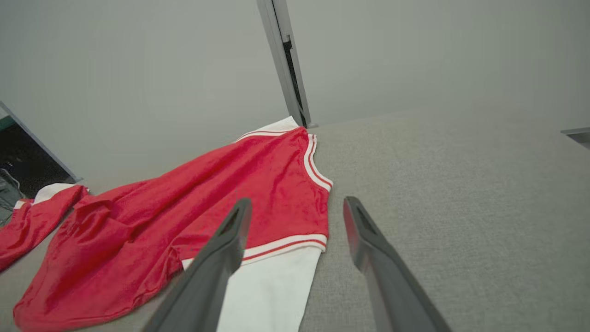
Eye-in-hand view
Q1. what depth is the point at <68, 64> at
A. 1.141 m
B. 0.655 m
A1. B

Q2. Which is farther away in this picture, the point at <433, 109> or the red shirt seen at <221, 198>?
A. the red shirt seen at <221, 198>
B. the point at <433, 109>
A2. B

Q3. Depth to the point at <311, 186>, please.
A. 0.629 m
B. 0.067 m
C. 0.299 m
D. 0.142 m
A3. C

